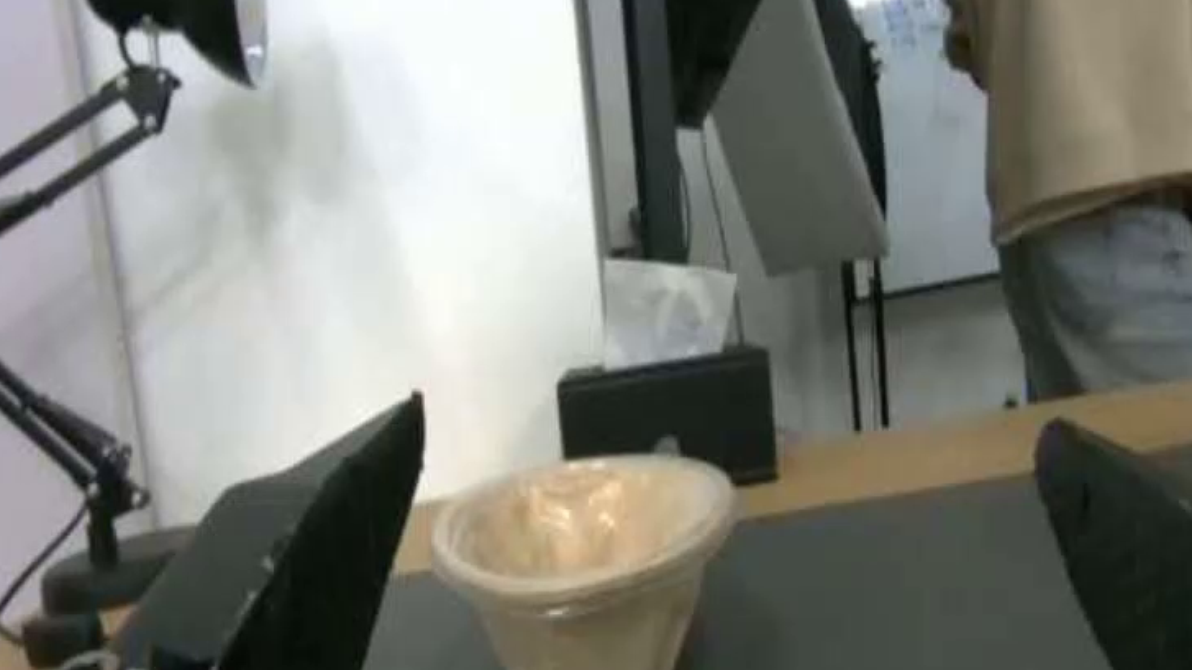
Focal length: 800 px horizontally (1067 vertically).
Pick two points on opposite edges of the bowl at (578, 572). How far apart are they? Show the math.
Physical size ~ 13.8 cm
Opposite edges: (440, 516), (692, 619)
Size in the image = sqrt((692 - 440)**2 + (619 - 516)**2) = 272 px
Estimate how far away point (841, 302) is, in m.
3.024
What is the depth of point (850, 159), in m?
1.894
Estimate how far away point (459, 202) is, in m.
0.887
